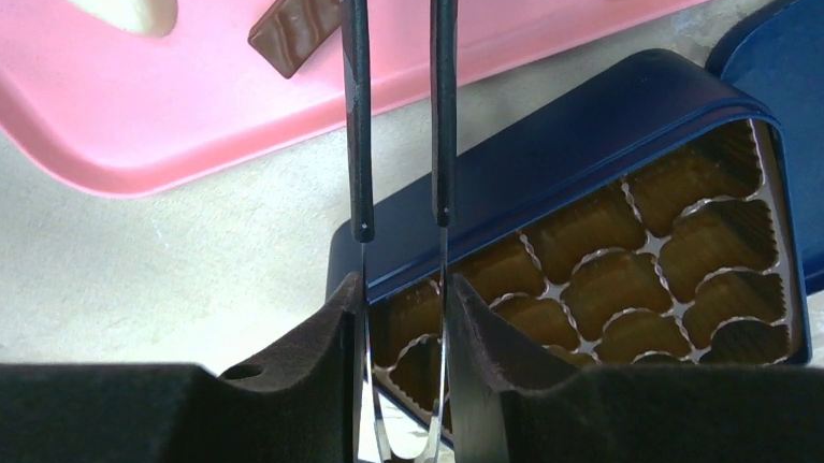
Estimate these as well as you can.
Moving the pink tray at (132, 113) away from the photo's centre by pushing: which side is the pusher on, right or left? right
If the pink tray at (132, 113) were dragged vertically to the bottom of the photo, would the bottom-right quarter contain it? no
